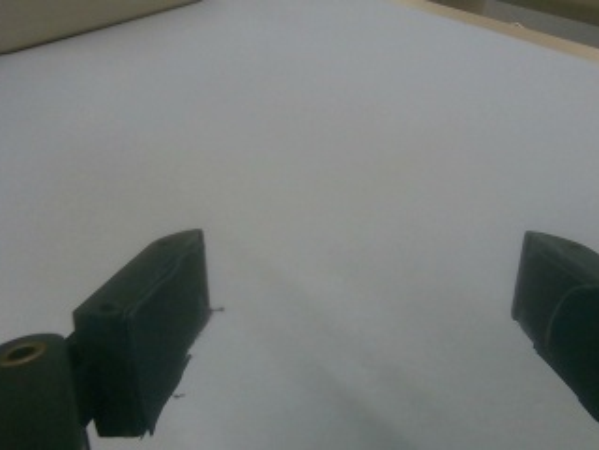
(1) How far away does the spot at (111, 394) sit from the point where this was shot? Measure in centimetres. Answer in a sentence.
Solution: The spot at (111, 394) appears at a camera distance of 6.6 centimetres.
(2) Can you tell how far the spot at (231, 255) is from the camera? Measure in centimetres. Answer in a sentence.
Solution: The spot at (231, 255) has a depth from the camera of 20.6 centimetres.
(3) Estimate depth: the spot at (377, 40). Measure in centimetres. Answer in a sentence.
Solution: The distance between the lens and the spot at (377, 40) is 38.6 centimetres.
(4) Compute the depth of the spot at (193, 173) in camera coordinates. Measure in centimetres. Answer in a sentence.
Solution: The depth of the spot at (193, 173) is 25.2 centimetres.
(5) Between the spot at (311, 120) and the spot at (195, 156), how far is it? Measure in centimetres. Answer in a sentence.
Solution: Measured point to point, the spot at (195, 156) and the spot at (311, 120) are 8.5 centimetres apart.
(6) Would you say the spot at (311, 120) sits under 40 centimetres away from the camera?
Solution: yes
